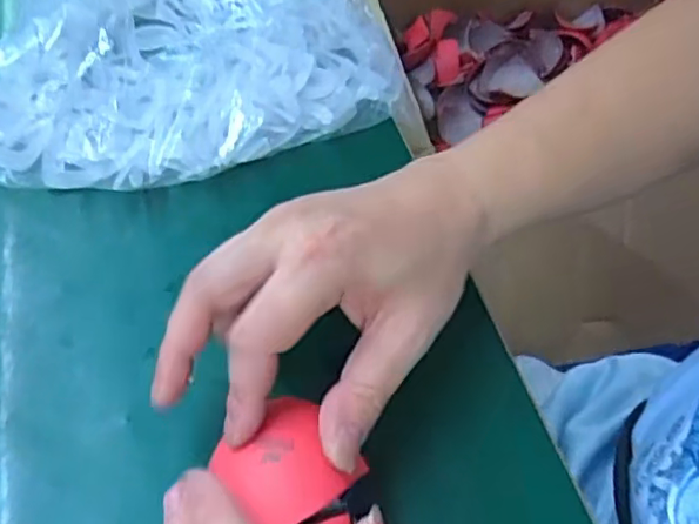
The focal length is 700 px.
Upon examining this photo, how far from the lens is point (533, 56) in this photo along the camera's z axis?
0.81 meters

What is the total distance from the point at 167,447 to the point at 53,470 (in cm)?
5.1

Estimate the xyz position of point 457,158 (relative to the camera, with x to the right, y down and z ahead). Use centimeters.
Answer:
(5.1, -5.1, 34.3)

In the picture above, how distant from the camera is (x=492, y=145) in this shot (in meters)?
0.34

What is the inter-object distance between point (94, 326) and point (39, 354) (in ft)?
0.10

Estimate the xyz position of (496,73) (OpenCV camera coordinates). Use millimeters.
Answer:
(162, -213, 792)

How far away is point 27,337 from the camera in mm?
347

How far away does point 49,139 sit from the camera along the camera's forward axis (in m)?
0.41

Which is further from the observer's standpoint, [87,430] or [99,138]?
[99,138]

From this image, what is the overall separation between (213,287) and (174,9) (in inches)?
11.37

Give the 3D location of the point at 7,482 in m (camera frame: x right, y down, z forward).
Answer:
(-0.152, 0.097, 0.304)

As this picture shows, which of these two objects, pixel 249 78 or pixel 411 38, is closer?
pixel 249 78

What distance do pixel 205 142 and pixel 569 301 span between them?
33.1 cm

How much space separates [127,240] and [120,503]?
14.2 cm

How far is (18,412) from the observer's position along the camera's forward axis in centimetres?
32.2

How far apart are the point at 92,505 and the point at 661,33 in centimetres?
36.6

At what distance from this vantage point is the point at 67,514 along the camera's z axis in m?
0.30

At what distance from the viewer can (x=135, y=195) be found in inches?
15.50

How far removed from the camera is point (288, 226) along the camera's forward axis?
29.7 cm

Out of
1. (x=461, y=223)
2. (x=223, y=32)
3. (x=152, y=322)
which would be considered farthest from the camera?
(x=223, y=32)

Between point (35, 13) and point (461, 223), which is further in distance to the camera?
point (35, 13)

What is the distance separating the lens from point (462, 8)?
830 mm

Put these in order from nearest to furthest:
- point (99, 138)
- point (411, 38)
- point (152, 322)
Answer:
point (152, 322) → point (99, 138) → point (411, 38)
